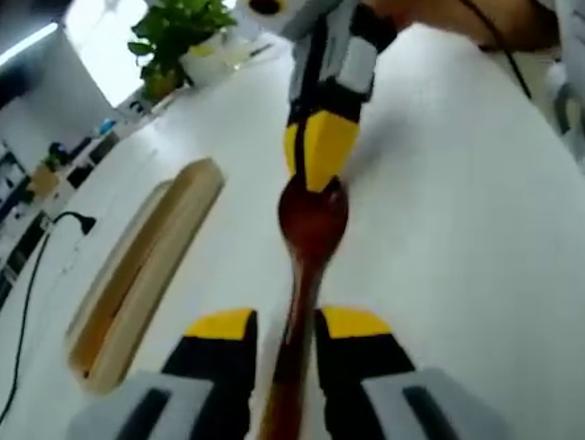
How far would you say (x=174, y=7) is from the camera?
0.627 metres

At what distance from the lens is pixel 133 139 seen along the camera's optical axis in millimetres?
782

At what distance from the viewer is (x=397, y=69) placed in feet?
0.867

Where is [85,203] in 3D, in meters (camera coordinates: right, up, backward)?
(-0.518, 0.025, -0.551)

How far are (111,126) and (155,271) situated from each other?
3253 millimetres

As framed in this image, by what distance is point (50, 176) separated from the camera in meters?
1.905

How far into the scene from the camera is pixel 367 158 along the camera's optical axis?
189 mm

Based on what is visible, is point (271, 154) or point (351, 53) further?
point (271, 154)

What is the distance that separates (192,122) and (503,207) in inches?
20.75

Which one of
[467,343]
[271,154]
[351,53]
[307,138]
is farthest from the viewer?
[271,154]

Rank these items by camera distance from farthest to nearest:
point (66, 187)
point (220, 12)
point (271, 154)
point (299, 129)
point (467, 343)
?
point (66, 187), point (220, 12), point (271, 154), point (299, 129), point (467, 343)

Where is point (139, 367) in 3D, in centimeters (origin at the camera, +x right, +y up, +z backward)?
(-10.3, -10.5, -15.0)

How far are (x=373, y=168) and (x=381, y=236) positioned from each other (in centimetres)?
5.7

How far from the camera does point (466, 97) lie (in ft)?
0.586

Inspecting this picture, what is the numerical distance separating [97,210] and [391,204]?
0.527 m

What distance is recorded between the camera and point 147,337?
167 millimetres

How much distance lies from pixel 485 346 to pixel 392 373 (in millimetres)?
47

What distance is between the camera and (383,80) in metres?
0.261

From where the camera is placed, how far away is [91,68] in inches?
106.89

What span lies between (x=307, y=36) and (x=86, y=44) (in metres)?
4.204

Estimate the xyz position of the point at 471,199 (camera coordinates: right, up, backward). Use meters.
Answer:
(0.096, 0.008, -0.126)

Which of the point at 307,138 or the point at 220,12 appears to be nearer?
the point at 307,138

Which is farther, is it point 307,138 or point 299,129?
point 299,129
